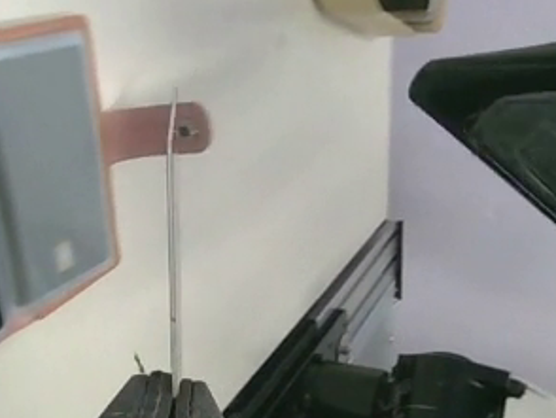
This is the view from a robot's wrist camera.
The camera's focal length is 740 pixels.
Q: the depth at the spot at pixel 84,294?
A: 30.4 centimeters
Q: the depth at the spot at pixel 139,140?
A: 31.9 centimeters
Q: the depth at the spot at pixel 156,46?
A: 34.5 centimeters
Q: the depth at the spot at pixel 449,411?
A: 50.7 centimeters
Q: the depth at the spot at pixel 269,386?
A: 51.7 centimeters
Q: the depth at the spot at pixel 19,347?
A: 26.7 centimeters
